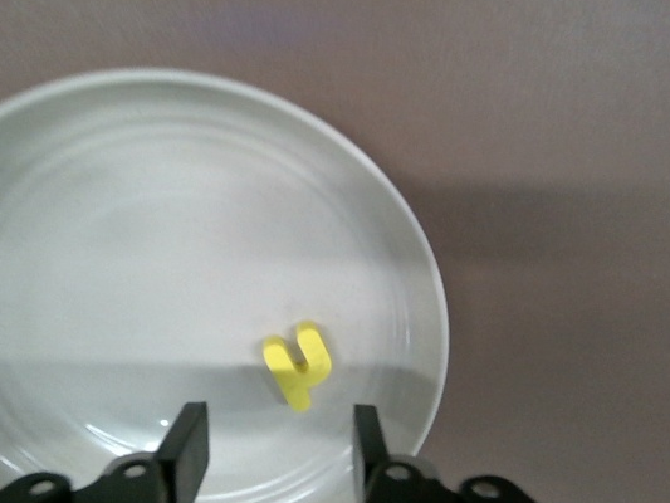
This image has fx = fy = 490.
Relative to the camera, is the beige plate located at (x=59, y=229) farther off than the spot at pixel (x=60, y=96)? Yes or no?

Yes.

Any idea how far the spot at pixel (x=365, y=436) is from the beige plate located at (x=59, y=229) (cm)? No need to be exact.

13 centimeters.

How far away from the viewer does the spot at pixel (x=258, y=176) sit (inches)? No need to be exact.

7 inches.

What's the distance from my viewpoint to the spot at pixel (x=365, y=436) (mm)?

134 millimeters.

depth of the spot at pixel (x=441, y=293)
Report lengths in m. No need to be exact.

0.17 meters.

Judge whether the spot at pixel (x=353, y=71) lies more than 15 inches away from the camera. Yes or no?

No.

